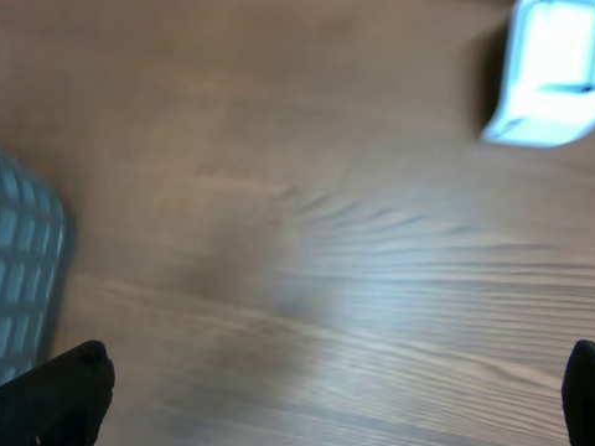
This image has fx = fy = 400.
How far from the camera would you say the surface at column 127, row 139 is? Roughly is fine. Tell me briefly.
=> Its depth is about 403 millimetres.
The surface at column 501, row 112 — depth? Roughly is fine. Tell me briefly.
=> About 358 millimetres from the camera.
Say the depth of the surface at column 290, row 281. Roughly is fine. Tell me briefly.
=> 379 millimetres or so.
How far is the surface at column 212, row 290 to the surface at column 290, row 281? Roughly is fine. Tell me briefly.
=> They're about 73 millimetres apart.
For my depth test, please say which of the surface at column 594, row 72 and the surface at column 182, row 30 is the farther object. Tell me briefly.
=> My answer is the surface at column 182, row 30.
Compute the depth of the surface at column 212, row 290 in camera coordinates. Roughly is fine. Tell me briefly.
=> Depth: 376 millimetres.
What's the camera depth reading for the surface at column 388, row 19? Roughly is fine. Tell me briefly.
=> I'd say 432 millimetres.
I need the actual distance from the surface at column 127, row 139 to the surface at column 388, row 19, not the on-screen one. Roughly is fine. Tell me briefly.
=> That's roughly 302 millimetres.
